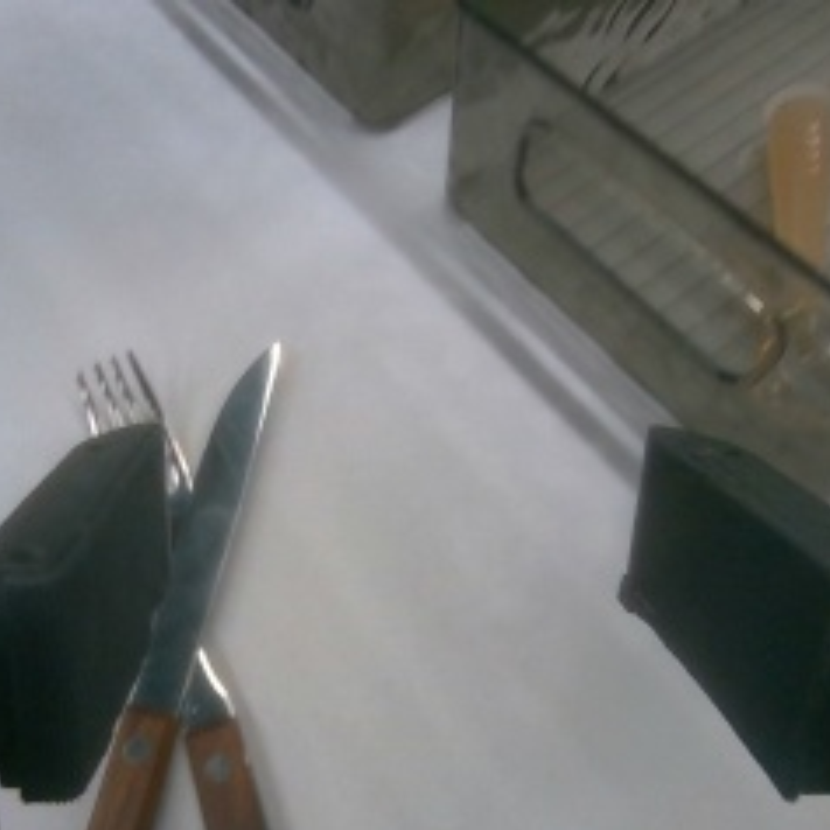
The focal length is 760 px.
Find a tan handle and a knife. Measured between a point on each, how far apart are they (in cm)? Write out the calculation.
Tan handle: pixel (215, 744), depth ≈ 18.5 cm
Knife: pixel (134, 775), depth ≈ 18.1 cm
Difference across the image ≈ 2.0 cm
Depth difference = 18.5 − 18.1 = 0.4 cm
Straight-line distance = √(difference across the image² + depth difference²) = √(2.0² + 0.4²) = 2.0 cm
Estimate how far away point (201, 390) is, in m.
0.237
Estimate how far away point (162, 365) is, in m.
0.241
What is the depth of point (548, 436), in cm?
22.3
